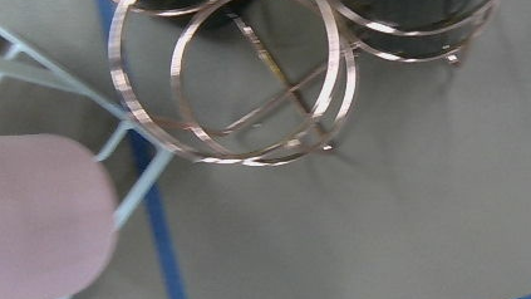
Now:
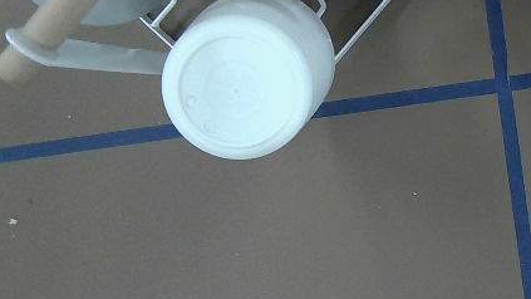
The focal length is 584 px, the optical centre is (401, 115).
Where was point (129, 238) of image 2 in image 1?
out of view
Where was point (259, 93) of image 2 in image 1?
out of view
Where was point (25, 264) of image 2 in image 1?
out of view
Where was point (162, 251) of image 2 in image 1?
out of view
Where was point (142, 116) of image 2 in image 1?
out of view
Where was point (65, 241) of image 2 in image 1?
out of view
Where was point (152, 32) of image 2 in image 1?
out of view
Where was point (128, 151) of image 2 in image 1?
out of view
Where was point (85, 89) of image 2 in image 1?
out of view
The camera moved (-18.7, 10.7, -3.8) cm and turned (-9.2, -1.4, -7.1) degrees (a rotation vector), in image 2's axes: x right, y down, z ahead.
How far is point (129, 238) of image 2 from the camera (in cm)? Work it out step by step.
Match in image 1: out of view, so can't triangulate
Depth by eye ≈ 39.4 cm
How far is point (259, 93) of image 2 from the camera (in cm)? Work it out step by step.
Match in image 1: out of view, so can't triangulate
Depth by eye ≈ 22.7 cm
